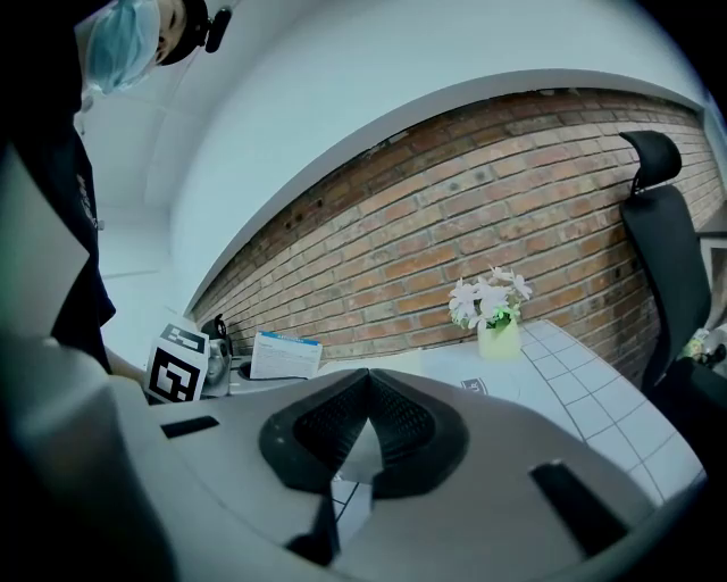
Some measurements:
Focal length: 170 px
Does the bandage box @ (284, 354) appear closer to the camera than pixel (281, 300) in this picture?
yes
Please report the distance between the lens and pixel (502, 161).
From the viewpoint of this photo, pixel (502, 161) is 35.1 centimetres away.
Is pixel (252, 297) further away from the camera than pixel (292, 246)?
yes
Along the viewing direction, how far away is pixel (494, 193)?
Judging by eye, pixel (494, 193) is 38.3 centimetres from the camera.
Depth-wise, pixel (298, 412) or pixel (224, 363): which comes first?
Comparing how far pixel (298, 412) and pixel (224, 363) are from the camera, the nearer is pixel (298, 412).
